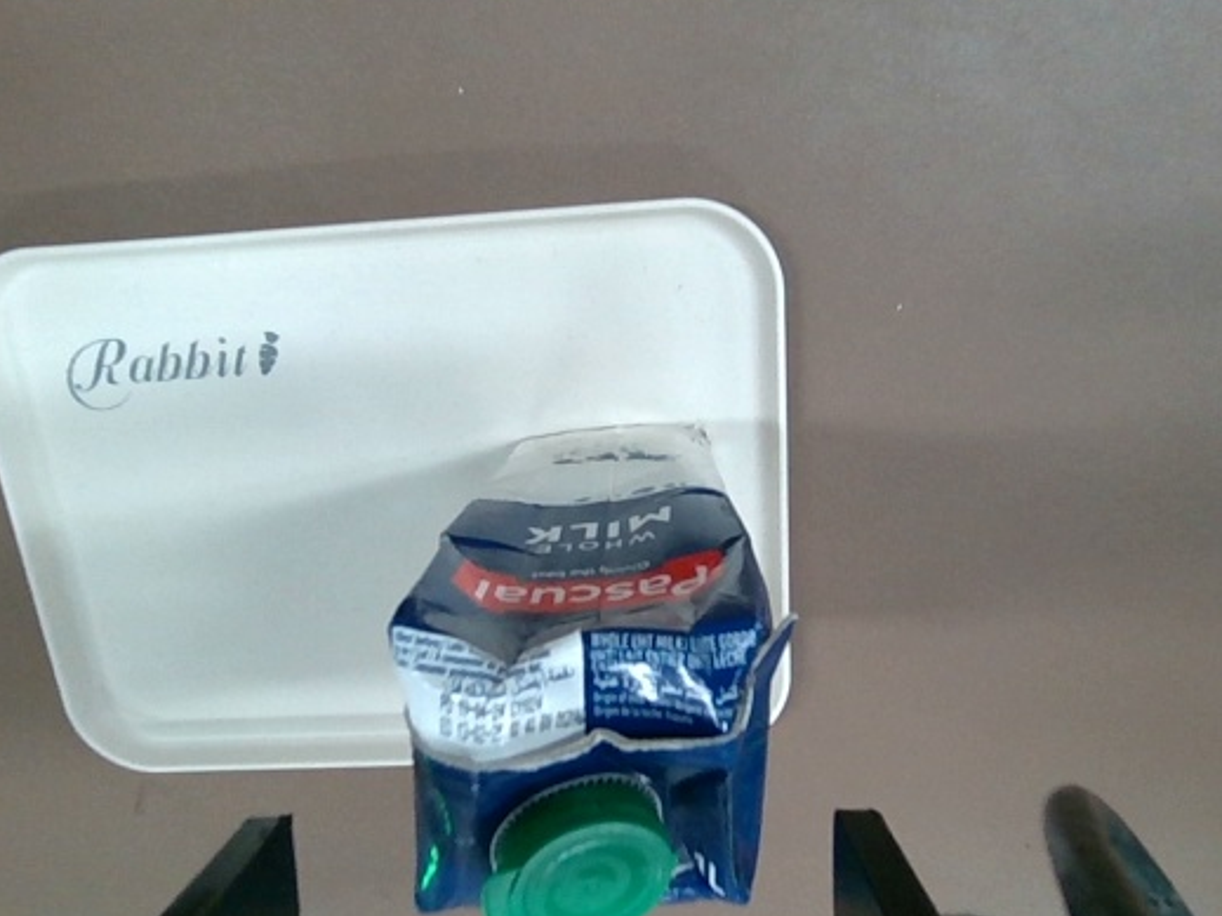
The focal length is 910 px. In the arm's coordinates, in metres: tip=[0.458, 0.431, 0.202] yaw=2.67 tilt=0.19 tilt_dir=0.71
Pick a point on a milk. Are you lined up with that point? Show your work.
Milk: at (585, 632)
Where the gripper would land: (573, 784)
Error right in the image ≈ 0.002 m
Error up in the image ≈ 0.026 m
Image right, in the arm's axes = (cos(yaw), sin(yaw)) = (cos(2.67), sin(2.67)) = (-0.891, 0.454)
Image up, in the arm's axes = (-sin(yaw), cos(yaw)) = (-0.454, -0.891)
Move = error right · image right + error up · image up = 0.002 · (-0.891, 0.454) + 0.026 · (-0.454, -0.891) = (-0.014, -0.022) m
Target = tip + move = (0.458, 0.431) + (-0.014, -0.022) = (0.444, 0.409) m
Length of the move = √((-0.014)² + (-0.022)²) = 0.026 m
Lined up (within 0.02 m)? 0.026 ≥ 0.02, so no
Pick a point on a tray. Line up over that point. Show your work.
Tray: at (267, 516)
Where the gripper would land: (573, 784)
Error right in the image ≈ -0.141 m
Error up in the image ≈ -0.005 m, ignoring height (the point only appears above the landing spot because of the viewpoint)
Image right, in the arm's axes = (cos(yaw), sin(yaw)) = (cos(2.67), sin(2.67)) = (-0.891, 0.454)
Image up, in the arm's axes = (-sin(yaw), cos(yaw)) = (-0.454, -0.891)
Move = error right · image right + error up · image up = -0.141 · (-0.891, 0.454) + (-0.005) · (-0.454, -0.891) = (0.128, -0.060) m
Target = tip + move = (0.458, 0.431) + (0.128, -0.060) = (0.586, 0.371) m
Length of the move = √(0.128² + (-0.060)²) = 0.141 m
Lined up already (within 0.02 m)? 0.141 ≥ 0.02, so no
